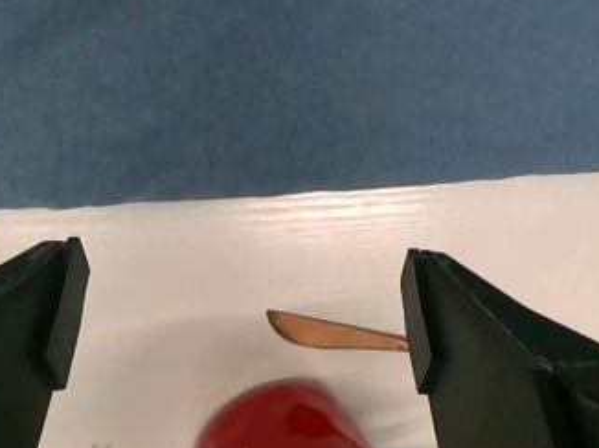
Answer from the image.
Which of the point at (x=87, y=63) and the point at (x=498, y=57) is the camera farther from? -> the point at (x=498, y=57)
Give the depth of the point at (x=526, y=202) relative to the camera. No need to be exact. -> 35 centimetres
Can you tell me whether the point at (x=171, y=57) or the point at (x=436, y=217) is closer to the camera? -> the point at (x=171, y=57)
How far is the point at (x=583, y=56) from me, looking through this camera? No need to be exact. -> 32 centimetres
